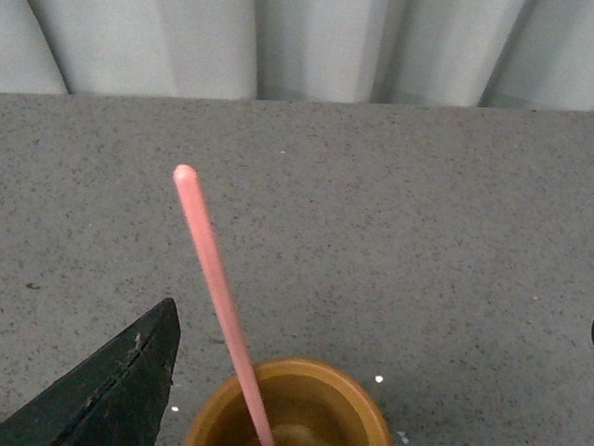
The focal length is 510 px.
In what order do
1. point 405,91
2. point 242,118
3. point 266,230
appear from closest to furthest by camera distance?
point 266,230 < point 242,118 < point 405,91

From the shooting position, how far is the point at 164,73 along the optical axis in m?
0.440

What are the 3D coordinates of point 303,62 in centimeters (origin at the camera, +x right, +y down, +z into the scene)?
(0.7, -14.7, 45.6)

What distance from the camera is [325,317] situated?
1.168ft

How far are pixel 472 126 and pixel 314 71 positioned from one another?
157 millimetres

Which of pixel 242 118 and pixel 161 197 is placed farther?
pixel 242 118

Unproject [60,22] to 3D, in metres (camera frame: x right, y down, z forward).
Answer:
(-0.194, -0.165, 0.418)

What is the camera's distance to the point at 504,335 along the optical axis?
0.353 meters

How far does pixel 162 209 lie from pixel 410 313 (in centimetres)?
20.4

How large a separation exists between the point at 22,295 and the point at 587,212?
443mm

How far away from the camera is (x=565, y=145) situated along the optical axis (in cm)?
45.2

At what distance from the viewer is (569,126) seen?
1.531 ft

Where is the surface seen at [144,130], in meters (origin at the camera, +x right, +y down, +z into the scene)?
(-0.130, -0.080, 0.439)

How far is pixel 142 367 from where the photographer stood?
0.283 feet

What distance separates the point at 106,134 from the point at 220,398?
11.87 inches

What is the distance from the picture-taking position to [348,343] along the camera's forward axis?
1.140 ft

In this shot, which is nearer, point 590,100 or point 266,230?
point 266,230

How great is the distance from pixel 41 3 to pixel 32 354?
0.884 feet

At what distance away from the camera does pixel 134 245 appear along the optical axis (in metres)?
0.381

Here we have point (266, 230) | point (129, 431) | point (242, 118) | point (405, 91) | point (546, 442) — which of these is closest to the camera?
point (129, 431)

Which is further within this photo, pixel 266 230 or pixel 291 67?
pixel 291 67

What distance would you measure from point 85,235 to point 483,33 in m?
0.359

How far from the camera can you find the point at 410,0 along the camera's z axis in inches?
16.78
